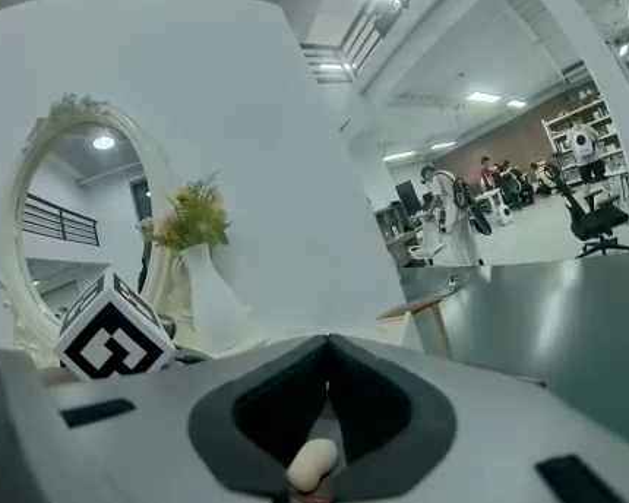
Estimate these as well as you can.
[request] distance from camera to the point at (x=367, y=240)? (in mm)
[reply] 671mm.
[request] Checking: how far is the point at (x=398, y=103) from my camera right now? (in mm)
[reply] 2761mm.
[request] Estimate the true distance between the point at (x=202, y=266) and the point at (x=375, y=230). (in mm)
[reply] 506mm.
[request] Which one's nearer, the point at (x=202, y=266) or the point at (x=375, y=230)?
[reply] The point at (x=202, y=266).
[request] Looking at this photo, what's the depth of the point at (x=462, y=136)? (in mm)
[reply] 4037mm.
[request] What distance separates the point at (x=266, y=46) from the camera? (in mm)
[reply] 593mm.
